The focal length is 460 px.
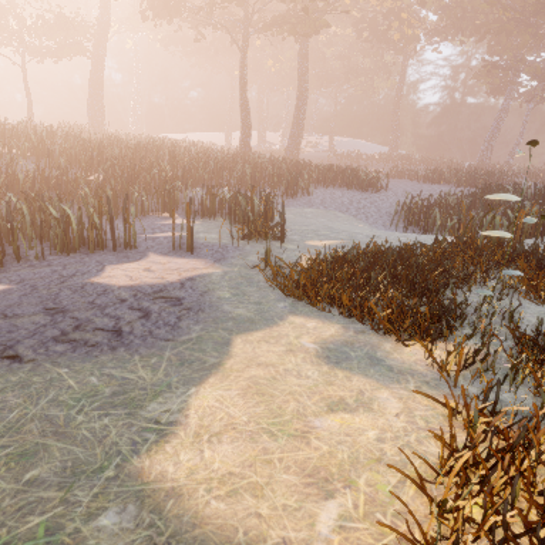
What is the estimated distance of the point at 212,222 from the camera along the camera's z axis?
49.1ft

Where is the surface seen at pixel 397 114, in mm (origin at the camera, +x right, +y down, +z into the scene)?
(15634, -19633, 64163)

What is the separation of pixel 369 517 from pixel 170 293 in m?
5.14

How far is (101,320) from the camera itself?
5.92 m

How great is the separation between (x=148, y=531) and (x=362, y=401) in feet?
7.97

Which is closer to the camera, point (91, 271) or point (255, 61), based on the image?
point (91, 271)

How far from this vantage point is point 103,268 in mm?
8684

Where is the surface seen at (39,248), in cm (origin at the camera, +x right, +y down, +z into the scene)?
(-539, -54, 1020)

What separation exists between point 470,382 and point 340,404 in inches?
53.3

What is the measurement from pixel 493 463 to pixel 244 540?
7.06 ft

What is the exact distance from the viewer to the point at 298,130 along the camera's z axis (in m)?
44.6

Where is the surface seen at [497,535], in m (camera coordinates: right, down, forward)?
(1.40, 1.65, 2.78)

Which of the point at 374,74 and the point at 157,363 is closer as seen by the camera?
the point at 157,363

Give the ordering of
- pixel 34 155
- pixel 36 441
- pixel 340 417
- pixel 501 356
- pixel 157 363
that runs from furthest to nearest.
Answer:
pixel 34 155 > pixel 501 356 > pixel 157 363 > pixel 340 417 > pixel 36 441

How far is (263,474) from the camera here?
3.13 m

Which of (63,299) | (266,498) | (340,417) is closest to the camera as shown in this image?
(266,498)

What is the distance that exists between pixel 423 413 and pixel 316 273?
13.9 feet

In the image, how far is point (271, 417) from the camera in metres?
3.89

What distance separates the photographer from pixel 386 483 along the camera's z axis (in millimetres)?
3172

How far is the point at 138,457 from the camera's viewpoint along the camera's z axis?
319 cm

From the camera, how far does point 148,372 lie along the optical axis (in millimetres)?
4561

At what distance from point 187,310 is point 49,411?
9.68 feet

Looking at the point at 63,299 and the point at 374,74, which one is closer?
the point at 63,299
